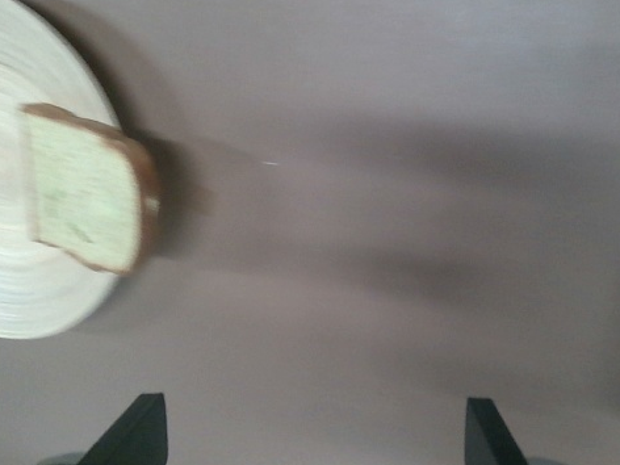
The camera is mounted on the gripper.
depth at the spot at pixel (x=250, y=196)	411 mm
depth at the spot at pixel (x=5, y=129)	451 mm
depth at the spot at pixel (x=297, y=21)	359 mm
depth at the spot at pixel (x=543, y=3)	308 mm
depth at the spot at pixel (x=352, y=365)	430 mm
